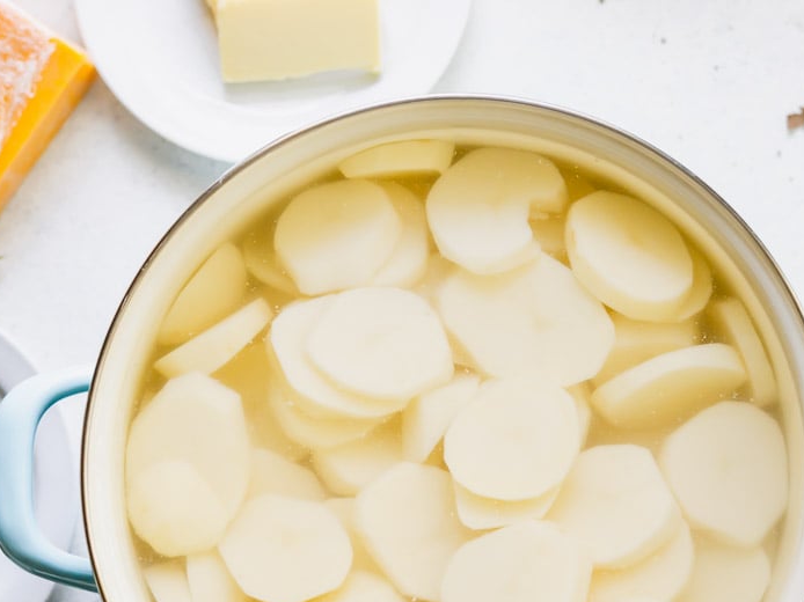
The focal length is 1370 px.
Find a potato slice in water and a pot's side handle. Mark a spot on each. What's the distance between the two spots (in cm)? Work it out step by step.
Potato slice in water: at (527, 322), depth ≈ 49.3 cm
Pot's side handle: at (20, 478), depth ≈ 46.6 cm
Difference across the image ≈ 18.3 cm
Depth difference = 49.3 - 46.6 = 2.7 cm
Straight-line distance = √(difference across the image² + depth difference²) = √(18.3² + 2.7²) = 18.5 cm
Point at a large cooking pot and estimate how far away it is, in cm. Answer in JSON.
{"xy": [615, 167], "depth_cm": 48.5}
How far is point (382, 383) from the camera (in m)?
0.485
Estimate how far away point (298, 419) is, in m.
0.492
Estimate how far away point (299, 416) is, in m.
0.492
